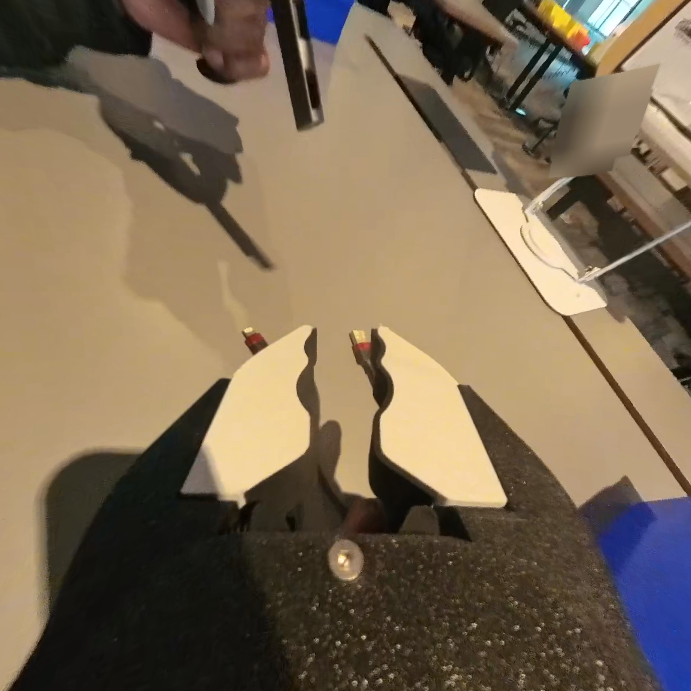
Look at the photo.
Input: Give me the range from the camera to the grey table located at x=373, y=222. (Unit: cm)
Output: 32.4
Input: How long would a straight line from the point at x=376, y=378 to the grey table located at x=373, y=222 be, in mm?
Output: 263
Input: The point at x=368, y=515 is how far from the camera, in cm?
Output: 18.2
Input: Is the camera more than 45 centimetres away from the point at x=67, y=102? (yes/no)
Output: no
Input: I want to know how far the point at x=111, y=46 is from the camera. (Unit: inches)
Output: 9.3
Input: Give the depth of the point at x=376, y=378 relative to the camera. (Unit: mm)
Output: 103
